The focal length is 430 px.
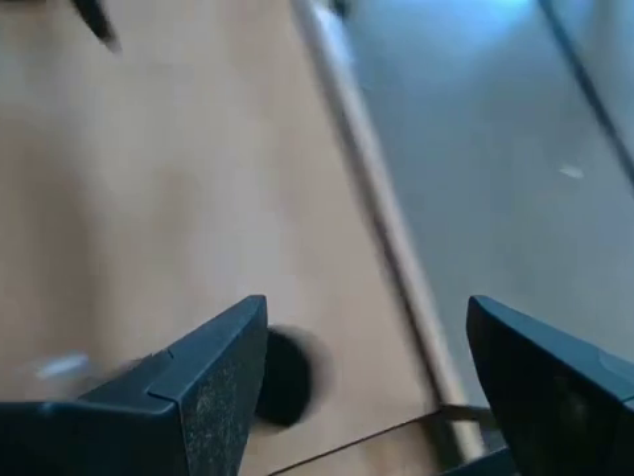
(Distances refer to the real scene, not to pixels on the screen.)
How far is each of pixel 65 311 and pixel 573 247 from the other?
1521 millimetres

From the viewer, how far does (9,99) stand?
0.355m

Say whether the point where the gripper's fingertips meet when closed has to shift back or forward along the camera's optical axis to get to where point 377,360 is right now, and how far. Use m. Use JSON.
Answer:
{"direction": "forward", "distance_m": 0.194}

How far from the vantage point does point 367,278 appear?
1.050ft

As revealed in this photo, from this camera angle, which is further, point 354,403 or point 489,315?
point 354,403

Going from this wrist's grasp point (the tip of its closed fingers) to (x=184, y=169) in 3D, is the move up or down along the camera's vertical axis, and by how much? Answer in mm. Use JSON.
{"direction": "up", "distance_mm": 69}

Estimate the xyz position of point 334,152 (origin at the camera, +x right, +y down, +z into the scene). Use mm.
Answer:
(15, -70, 349)

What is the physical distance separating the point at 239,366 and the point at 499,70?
1793 mm

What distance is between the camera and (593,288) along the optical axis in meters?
1.379

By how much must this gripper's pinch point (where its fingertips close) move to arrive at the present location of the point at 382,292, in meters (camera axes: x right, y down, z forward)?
(0.035, 0.022, 0.210)

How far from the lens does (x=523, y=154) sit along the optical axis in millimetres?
1492

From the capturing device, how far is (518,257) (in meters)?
1.356

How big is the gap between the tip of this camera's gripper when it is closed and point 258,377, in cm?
3.2

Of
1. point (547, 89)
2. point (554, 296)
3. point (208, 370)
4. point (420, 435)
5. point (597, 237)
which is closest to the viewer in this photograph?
point (208, 370)

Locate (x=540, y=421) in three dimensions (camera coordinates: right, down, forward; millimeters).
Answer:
(39, 32, 73)

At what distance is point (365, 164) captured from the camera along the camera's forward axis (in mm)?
379

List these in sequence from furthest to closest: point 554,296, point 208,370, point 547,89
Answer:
point 547,89
point 554,296
point 208,370

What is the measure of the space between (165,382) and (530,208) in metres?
1.558

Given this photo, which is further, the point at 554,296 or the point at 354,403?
the point at 554,296

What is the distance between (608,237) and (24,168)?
5.497 ft

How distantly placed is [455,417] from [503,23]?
1828 mm

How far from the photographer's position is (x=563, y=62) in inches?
66.10

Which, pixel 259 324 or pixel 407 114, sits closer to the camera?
pixel 259 324

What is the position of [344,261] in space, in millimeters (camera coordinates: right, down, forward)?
(21, 17, 321)

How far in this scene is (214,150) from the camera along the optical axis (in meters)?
0.329

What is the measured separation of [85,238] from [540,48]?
1.887 meters

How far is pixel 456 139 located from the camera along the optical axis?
4.764 feet
